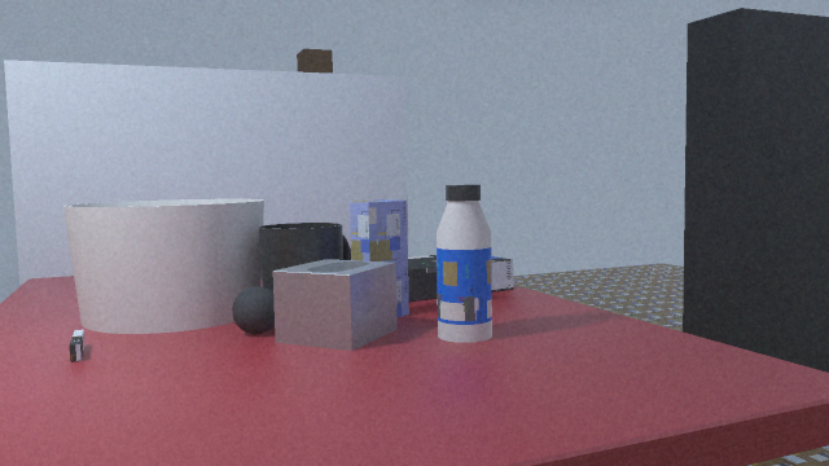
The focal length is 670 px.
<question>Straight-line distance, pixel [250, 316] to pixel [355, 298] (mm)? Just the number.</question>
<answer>104</answer>
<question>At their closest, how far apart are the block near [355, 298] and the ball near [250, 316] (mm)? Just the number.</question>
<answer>14</answer>
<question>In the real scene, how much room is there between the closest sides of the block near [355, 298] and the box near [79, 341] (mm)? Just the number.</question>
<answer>150</answer>
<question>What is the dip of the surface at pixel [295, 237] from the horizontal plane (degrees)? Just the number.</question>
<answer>90</answer>
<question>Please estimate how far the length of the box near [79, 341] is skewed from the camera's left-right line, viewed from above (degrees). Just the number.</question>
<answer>67</answer>
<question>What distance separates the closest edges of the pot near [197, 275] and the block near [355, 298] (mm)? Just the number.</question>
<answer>83</answer>
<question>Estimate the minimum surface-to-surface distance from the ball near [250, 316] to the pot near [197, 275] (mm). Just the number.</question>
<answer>34</answer>
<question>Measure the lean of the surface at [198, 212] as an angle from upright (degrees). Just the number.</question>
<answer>4</answer>
